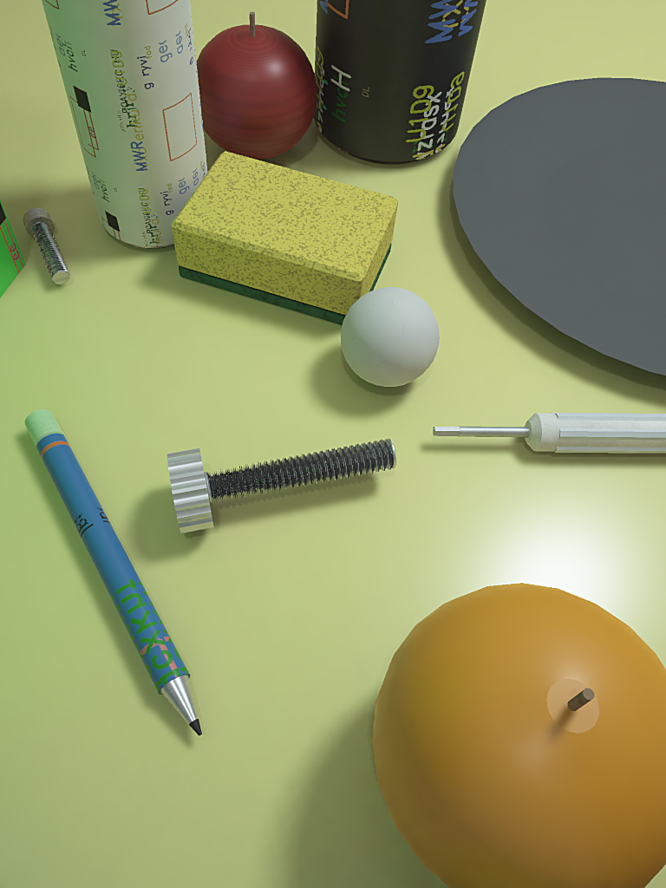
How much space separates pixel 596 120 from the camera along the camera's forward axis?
404mm

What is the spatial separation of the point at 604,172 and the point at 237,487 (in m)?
0.272

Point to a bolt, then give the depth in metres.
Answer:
[46,243], 0.328 metres

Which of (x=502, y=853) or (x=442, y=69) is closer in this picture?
(x=502, y=853)

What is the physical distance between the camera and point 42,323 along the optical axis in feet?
1.037

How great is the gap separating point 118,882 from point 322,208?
0.259 m

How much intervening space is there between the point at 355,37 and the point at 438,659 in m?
0.283

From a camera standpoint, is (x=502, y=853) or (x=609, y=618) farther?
(x=609, y=618)

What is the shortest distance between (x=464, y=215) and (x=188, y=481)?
0.634 feet

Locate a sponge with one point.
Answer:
[284, 237]

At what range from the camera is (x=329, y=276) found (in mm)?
302

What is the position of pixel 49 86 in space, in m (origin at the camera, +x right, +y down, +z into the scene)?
(-0.158, -0.200, 0.409)

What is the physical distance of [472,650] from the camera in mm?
177

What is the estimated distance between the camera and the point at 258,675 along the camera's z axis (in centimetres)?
24.0

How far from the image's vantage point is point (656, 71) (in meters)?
0.452

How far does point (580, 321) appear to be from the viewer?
0.317 metres

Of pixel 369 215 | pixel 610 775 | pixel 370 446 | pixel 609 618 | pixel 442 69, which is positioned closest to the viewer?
pixel 610 775

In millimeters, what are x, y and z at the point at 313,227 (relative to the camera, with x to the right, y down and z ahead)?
(-8, -92, 312)

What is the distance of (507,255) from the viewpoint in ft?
1.106
